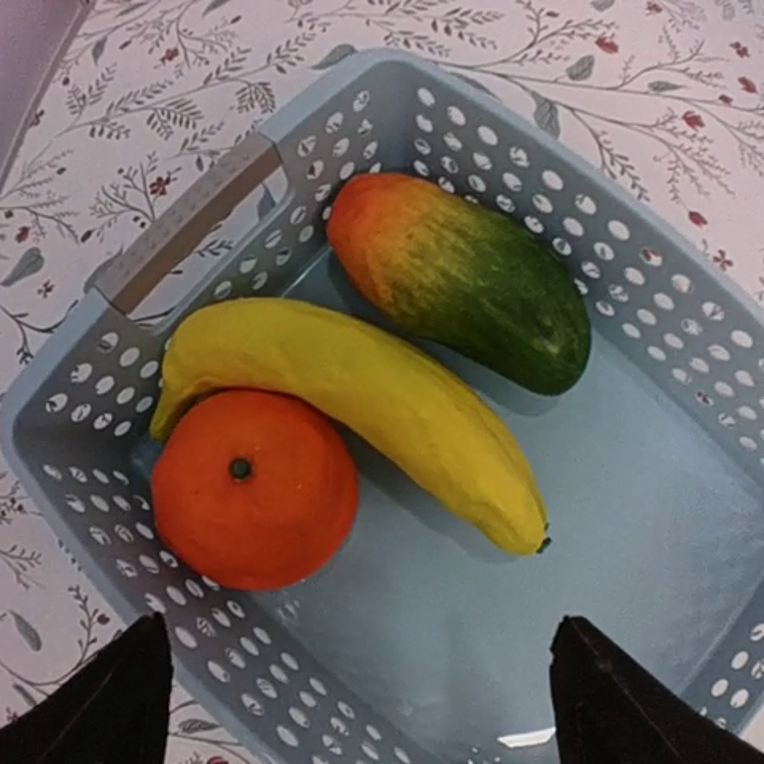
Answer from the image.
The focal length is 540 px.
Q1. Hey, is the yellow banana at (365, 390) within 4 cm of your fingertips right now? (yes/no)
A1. No.

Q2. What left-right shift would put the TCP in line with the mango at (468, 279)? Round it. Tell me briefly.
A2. Roughly 4 cm to the right for the mango at (468, 279).

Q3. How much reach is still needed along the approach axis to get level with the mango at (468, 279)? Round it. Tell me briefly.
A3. About 13 cm along the axis.

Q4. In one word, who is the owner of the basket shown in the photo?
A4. Unknown

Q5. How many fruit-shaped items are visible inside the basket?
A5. Three items

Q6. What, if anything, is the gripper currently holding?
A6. The gripper is not holding anything.

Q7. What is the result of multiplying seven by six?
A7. Forty-two

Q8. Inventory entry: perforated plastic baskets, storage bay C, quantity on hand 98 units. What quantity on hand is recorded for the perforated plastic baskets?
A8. 98 units

